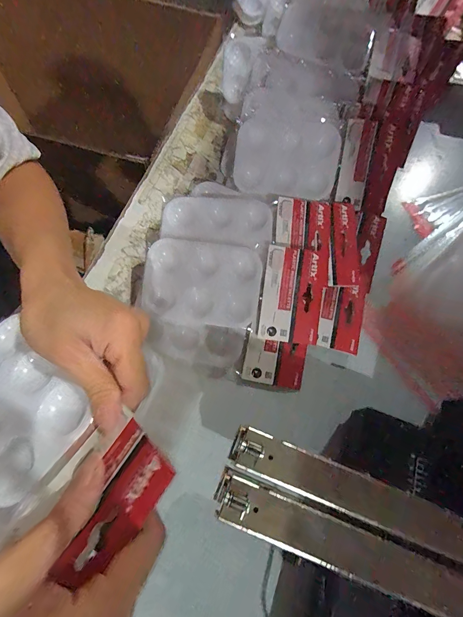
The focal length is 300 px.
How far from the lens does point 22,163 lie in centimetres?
27.3

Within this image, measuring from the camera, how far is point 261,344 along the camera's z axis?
1.061ft

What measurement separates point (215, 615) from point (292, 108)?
55.0 centimetres

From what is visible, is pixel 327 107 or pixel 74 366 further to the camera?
pixel 327 107

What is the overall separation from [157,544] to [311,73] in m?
0.515

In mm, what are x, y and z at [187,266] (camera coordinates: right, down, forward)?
(-47, -45, 326)

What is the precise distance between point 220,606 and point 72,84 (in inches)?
29.17

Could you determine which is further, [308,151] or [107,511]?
[308,151]

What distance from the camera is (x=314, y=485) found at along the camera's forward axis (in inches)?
7.59

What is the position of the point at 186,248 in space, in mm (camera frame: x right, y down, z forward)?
(-48, -65, 325)

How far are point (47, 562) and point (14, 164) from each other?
299 mm

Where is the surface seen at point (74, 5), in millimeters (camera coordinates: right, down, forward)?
(-260, -503, 502)

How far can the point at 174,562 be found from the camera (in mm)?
262

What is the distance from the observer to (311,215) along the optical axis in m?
0.347

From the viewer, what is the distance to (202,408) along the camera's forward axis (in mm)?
314

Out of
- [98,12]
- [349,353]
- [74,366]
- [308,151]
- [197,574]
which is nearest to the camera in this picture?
[74,366]

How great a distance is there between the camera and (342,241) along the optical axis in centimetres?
35.9

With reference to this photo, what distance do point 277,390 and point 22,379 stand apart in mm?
226

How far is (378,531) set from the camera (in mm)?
188

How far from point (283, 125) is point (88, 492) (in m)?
0.441

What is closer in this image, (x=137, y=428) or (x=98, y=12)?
(x=137, y=428)

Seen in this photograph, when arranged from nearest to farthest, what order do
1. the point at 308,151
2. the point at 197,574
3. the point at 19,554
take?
the point at 19,554 → the point at 197,574 → the point at 308,151

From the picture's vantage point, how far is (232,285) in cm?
32.5
